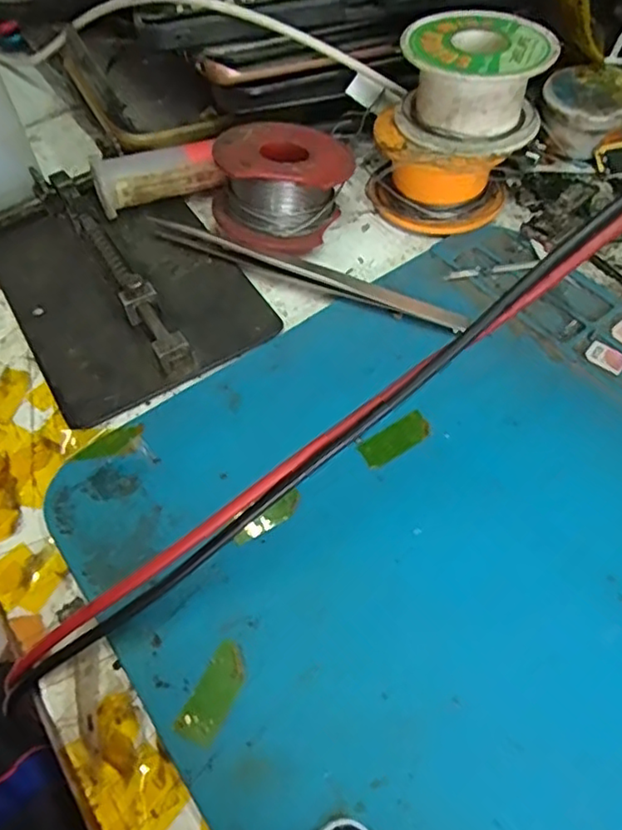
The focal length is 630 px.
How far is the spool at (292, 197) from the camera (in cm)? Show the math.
Opposite edges: (213, 160), (355, 161)
Real size across the line of sight ≈ 5.4 cm
Apparent size = sqrt((355 - 213)^2 + (161 - 160)^2) = 142 px
Depth = focal length * real size / apparent size = 630 * 5.4 / 142 = 24.0 cm
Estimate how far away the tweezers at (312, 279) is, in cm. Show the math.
Opposite edges: (150, 222), (466, 325)
Real size across the line of sight ≈ 12.2 cm
Apparent size = sqrt((466 - 150)^2 + (325 - 222)^2) = 332 px
Depth = focal length * real size / apparent size = 630 * 12.2 / 332 = 23.2 cm
